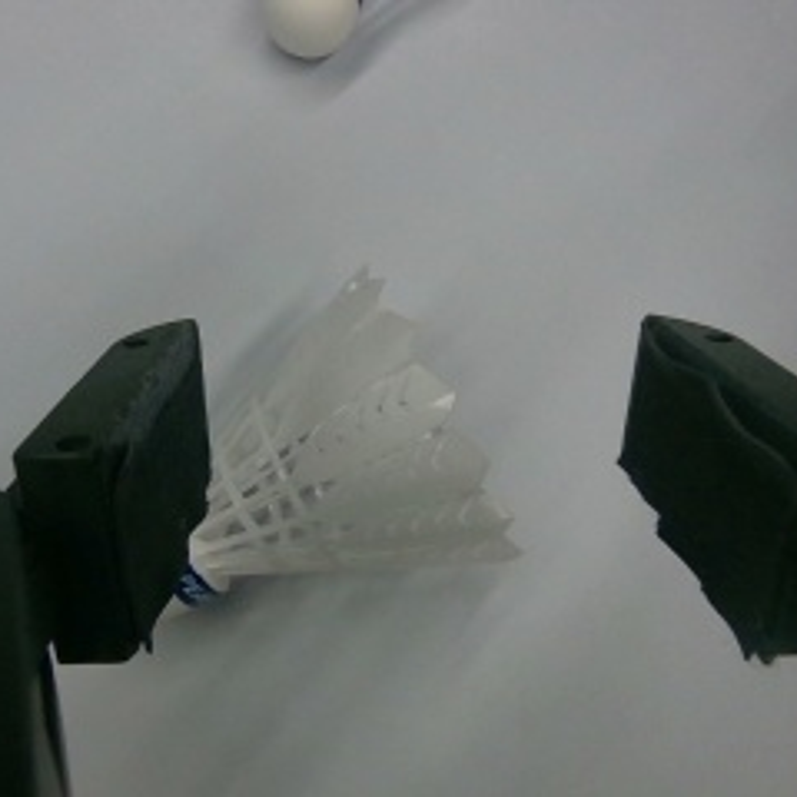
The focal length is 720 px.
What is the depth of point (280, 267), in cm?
18.4
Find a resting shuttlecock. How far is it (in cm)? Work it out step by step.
Location: (347, 489)
Opposite edges: (311, 324), (346, 571)
Span in the image = √((346 - 311)² + (571 - 324)²) = 249 px
True span ≈ 4.7 cm
Depth = focal length · true span / span in the image = 720 · 4.7 / 249 = 13.6 cm
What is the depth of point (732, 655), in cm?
17.2
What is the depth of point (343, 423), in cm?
12.5
